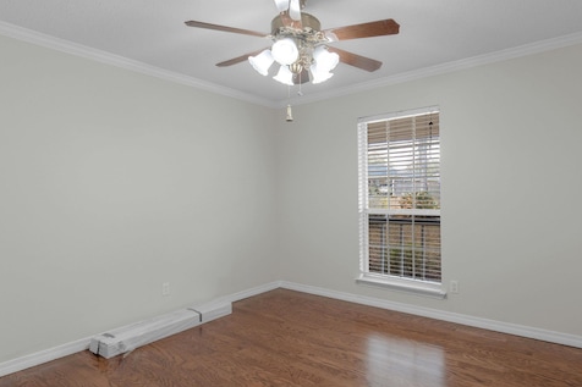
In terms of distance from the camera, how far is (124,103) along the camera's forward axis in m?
3.48

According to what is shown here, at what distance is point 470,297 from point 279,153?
9.50 ft

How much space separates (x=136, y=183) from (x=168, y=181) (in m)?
0.33

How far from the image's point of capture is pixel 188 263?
398 centimetres

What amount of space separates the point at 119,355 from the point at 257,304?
1608 mm

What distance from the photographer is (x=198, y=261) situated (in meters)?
4.08

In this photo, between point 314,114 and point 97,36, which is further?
point 314,114

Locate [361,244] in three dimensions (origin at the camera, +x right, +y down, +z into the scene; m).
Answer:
(0.83, 0.61, 4.27)

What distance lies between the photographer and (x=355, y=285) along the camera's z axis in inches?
168

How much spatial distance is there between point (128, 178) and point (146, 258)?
779mm

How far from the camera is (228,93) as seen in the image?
4375mm

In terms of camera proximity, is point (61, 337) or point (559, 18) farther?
point (61, 337)

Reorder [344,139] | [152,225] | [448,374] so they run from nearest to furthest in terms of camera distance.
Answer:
[448,374] → [152,225] → [344,139]

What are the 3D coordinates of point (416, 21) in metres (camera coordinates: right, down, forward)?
(0.92, -1.25, 2.66)

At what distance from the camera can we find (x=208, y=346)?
317 cm

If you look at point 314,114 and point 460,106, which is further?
point 314,114

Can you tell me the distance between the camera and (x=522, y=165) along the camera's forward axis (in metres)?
3.13

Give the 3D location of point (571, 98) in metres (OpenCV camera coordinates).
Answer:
(2.28, -0.77, 2.89)

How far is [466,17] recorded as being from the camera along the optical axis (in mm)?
2586

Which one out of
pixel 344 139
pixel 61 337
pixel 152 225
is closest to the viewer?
pixel 61 337

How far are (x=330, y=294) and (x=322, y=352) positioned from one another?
1509 mm

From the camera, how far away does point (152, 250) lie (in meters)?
3.67

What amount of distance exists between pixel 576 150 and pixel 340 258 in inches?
101
